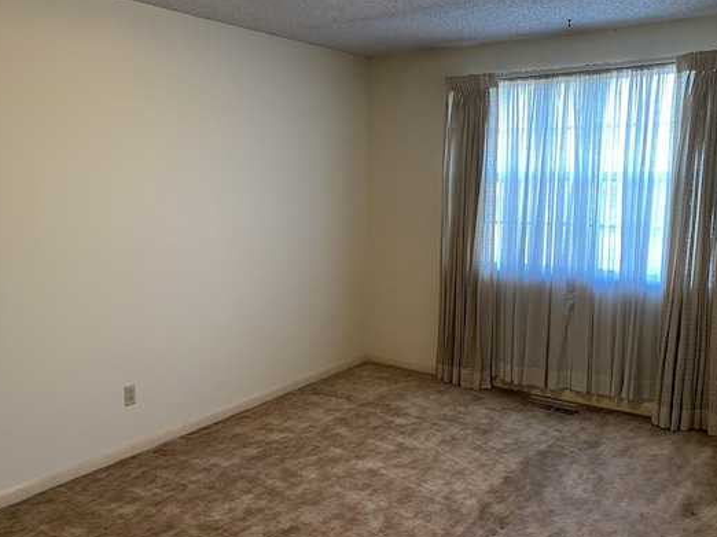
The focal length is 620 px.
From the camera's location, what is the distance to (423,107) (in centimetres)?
475

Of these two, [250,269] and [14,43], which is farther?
[250,269]

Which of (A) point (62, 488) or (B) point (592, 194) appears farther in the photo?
(B) point (592, 194)

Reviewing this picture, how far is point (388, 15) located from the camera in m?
3.60

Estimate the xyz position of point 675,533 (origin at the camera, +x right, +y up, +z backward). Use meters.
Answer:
(1.38, -1.15, -2.66)

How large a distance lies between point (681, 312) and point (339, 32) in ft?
9.02

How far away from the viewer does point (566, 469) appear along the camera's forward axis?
329cm

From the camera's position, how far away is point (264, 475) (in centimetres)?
322

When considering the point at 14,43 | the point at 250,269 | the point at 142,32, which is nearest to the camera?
the point at 14,43

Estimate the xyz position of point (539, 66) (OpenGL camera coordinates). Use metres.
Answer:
(1.22, 1.36, -4.20)

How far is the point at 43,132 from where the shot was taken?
3014mm

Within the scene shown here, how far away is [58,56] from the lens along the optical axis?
3.05 metres

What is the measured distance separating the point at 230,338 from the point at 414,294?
160 cm

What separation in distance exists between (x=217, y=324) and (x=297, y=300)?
2.46 ft

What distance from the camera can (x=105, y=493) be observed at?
306 centimetres

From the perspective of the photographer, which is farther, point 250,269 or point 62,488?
point 250,269

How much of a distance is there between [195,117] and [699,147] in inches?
116

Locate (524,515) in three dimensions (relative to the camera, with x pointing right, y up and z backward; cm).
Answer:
(76, -114, -283)

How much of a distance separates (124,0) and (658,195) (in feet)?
10.6

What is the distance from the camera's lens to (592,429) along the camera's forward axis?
12.5 ft

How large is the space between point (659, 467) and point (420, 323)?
6.96 ft

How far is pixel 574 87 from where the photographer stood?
13.2 feet

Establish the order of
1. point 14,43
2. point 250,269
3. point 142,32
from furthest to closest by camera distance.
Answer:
1. point 250,269
2. point 142,32
3. point 14,43
